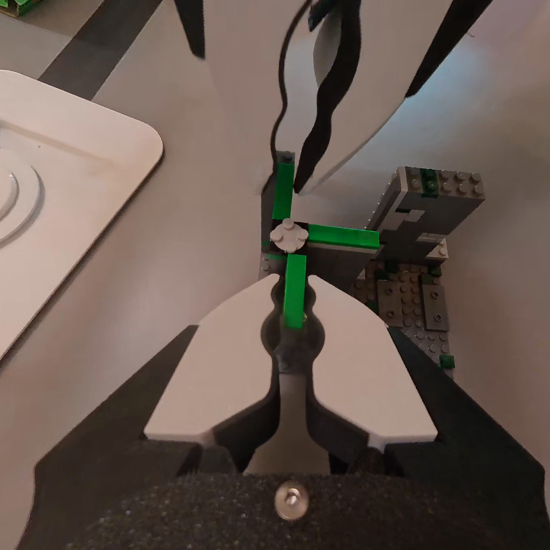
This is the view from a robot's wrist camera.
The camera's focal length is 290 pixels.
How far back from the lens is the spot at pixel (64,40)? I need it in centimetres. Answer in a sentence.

In camera coordinates, the spot at pixel (64,40) has a depth of 29.3 cm.

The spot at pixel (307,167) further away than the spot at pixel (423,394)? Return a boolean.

True

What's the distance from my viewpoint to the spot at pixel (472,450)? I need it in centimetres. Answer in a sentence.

The spot at pixel (472,450) has a depth from the camera of 5.5 cm.

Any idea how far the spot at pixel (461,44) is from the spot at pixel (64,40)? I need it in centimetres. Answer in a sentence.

In the real scene, the spot at pixel (461,44) and the spot at pixel (64,40) are separated by 39.9 cm, point to point.

